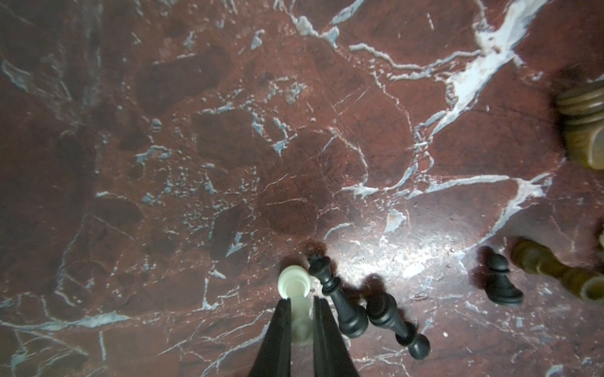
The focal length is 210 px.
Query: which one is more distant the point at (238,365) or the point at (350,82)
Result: the point at (238,365)
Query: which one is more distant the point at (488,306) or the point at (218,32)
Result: the point at (488,306)
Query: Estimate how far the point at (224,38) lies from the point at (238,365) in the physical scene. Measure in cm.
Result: approx. 18.5 centimeters
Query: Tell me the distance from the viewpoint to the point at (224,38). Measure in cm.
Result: approx. 10.6 centimeters
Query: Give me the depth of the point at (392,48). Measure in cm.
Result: approx. 10.4 centimeters
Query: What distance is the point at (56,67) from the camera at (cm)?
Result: approx. 11.0 centimeters
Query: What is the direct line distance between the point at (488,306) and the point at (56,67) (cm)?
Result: approx. 27.4 centimeters
